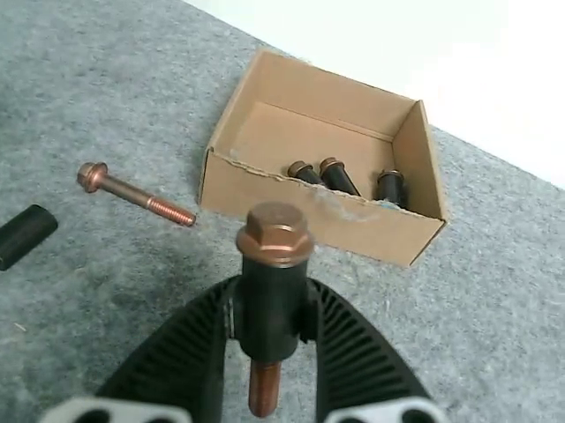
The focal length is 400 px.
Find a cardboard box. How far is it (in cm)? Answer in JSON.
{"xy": [291, 112], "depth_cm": 37.1}
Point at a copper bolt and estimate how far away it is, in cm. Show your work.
Position in the image: (93, 176)
Endpoints: (79, 172), (175, 205)
Apparent size = sqrt((175 - 79)^2 + (205 - 172)^2) = 102 px
Actual size: about 5.9 cm
Depth = focal length * actual size / apparent size = 400 * 5.9 / 102 = 23.1 cm
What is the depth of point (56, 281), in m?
0.202
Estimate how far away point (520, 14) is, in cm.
34.9
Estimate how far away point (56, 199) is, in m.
0.236
